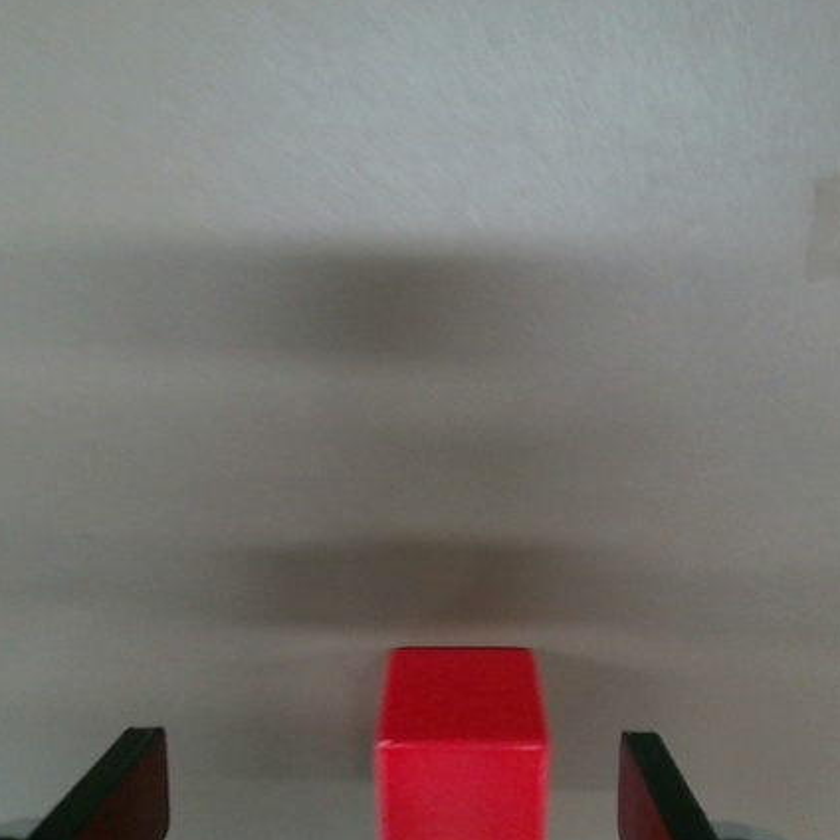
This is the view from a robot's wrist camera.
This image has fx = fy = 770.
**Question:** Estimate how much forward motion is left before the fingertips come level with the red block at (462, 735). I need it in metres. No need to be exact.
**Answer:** It's 0.05m.

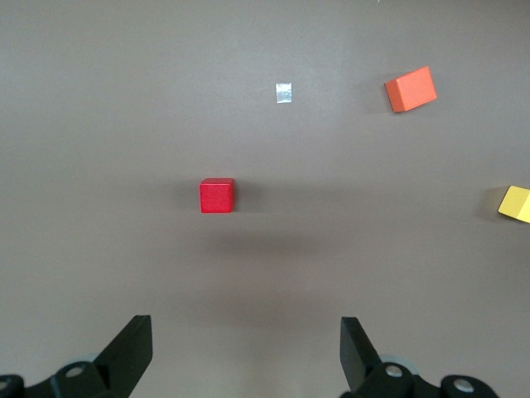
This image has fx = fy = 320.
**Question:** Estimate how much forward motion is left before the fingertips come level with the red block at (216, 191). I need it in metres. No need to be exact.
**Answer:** It's 0.34m.

